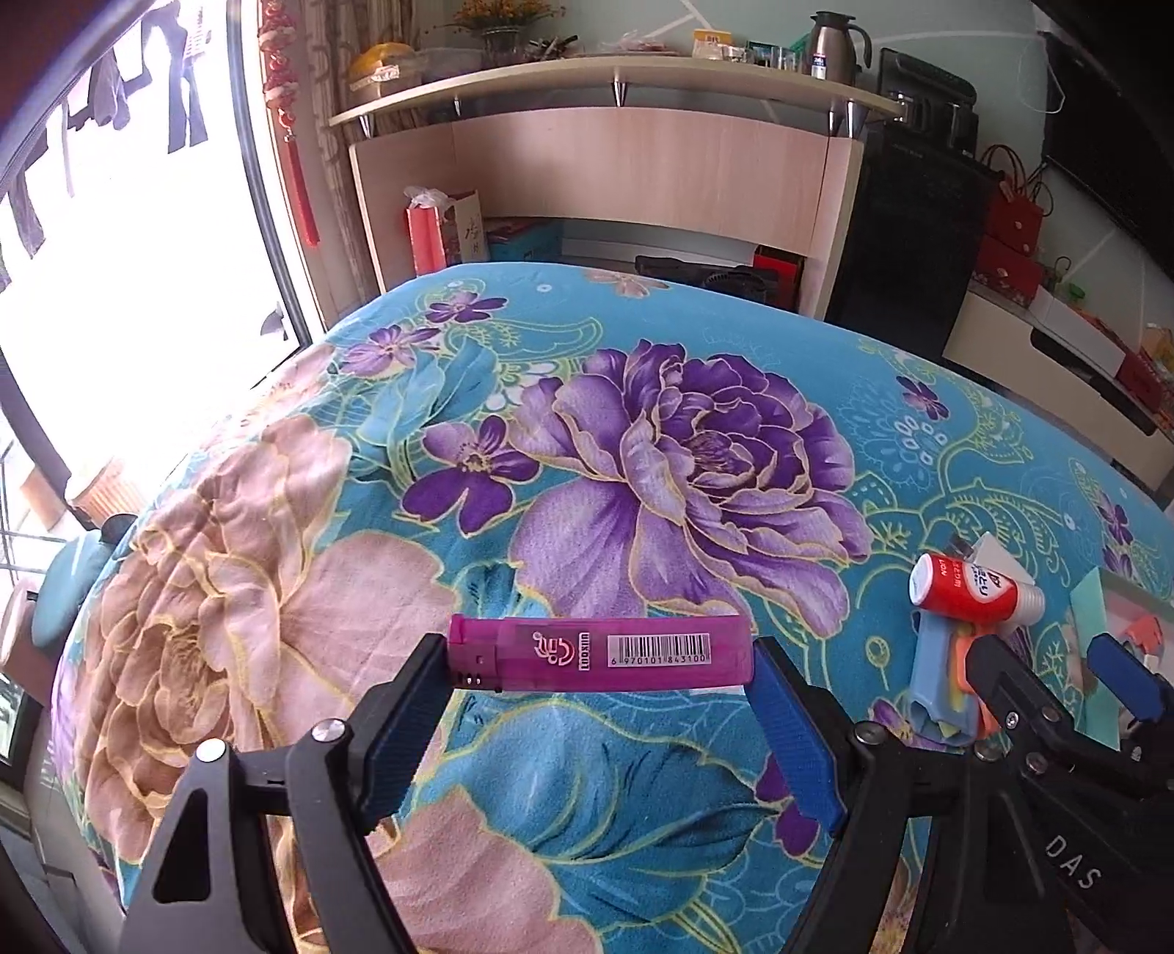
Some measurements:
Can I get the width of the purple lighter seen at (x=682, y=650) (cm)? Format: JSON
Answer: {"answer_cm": 1.8}
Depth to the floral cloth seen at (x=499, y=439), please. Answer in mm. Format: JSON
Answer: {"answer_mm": 225}
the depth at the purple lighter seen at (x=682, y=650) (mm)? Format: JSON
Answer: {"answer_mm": 108}
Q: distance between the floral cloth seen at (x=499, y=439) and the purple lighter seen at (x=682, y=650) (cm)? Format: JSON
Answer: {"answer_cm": 15.5}
